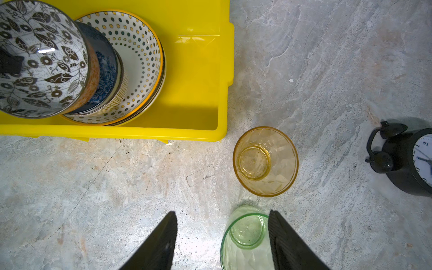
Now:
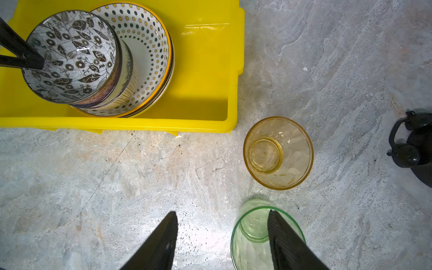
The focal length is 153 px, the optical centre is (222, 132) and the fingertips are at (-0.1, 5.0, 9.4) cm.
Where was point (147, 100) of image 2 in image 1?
[137, 108]
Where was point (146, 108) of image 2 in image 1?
[136, 115]
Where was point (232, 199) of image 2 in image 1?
[222, 206]
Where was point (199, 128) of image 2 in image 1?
[190, 137]
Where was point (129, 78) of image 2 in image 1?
[119, 85]
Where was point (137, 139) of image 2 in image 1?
[126, 147]
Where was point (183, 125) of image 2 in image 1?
[174, 134]
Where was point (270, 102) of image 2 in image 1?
[259, 111]
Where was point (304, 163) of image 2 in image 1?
[290, 170]
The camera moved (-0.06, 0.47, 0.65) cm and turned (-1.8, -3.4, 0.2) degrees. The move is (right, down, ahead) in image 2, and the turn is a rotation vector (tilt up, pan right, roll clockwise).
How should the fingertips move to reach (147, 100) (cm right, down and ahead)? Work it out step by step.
Match in image 1: (137, 108)
Lens distortion: small
Without the rotation = (137, 108) rotated by (1.8, 3.4, -0.2) degrees = (148, 104)
Disparity in y = 104 - 100 = 4 px, too small to triangulate
Estimated depth ≈ 24.5 cm
Right of the camera ≈ -12.1 cm
Down from the camera ≈ -4.9 cm
From the fingertips = (right, down, depth) - fingertips = (-12.1, -4.9, 24.5) - (-0.1, 5.0, 9.4) = (-12.0, -9.9, 15.1) cm
Between the fingers? no
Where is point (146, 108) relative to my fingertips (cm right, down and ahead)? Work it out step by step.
Match in image 1: (136, 115)
Lens distortion: small
Without the rotation = (136, 115) rotated by (1.8, 3.4, -0.2) degrees = (147, 111)
Disparity in y = 111 - 108 = 3 px, too small to triangulate
Estimated depth ≈ 25.8 cm
Right of the camera = (x - centre x) × depth / focal length = (146 - 222) × 25.8 / 153 = -12.8 cm
Down from the camera = (y - centre y) × depth / focal length = (108 - 132) × 25.8 / 153 = -4.0 cm
From the fingertips = (right, down, depth) - fingertips = (-12.8, -4.0, 25.8) - (-0.1, 5.0, 9.4) = (-12.7, -9.0, 16.4) cm
Between the fingers? no
